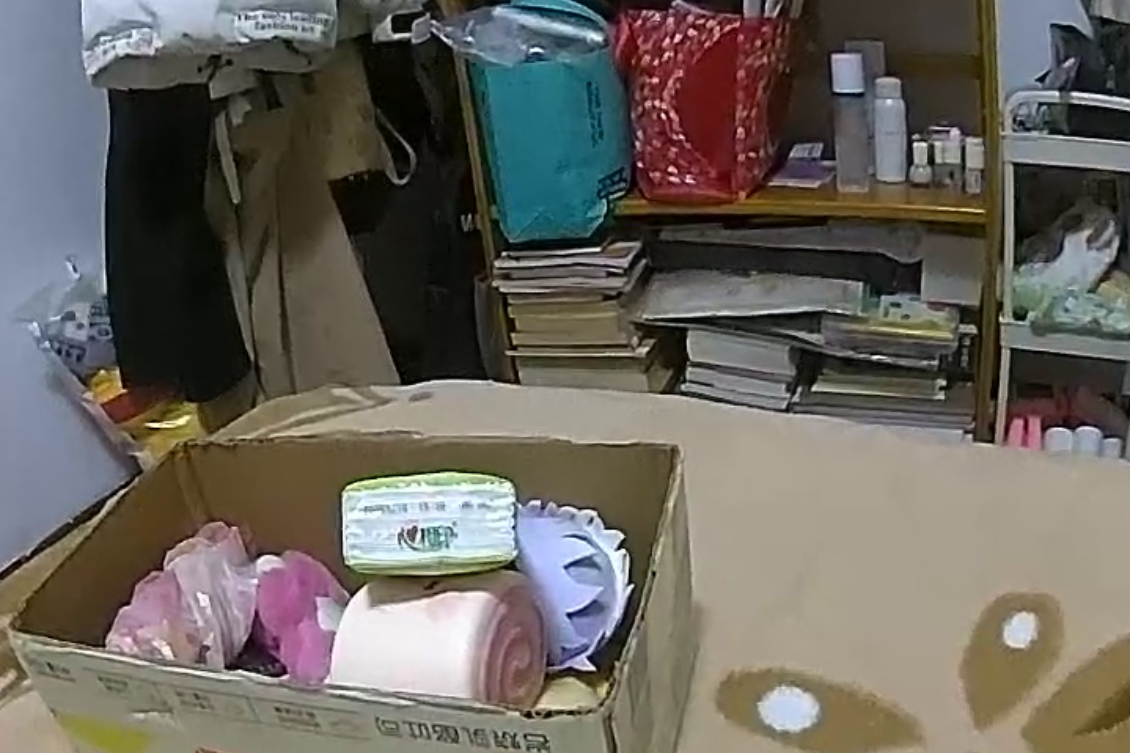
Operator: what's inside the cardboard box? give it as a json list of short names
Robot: ["pink plastic bag", "magenta plush item", "pink roll", "green and white soft pack", "pale lilac item with jagged petal-like edges"]
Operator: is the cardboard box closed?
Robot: no, it's open
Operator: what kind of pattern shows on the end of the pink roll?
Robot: a spiral swirl
Operator: What's the actual width across the green soft tissue pack at pixel (434,525) (centimeters)? Round it. Tell me briefly.
Robot: 3cm, roughly.
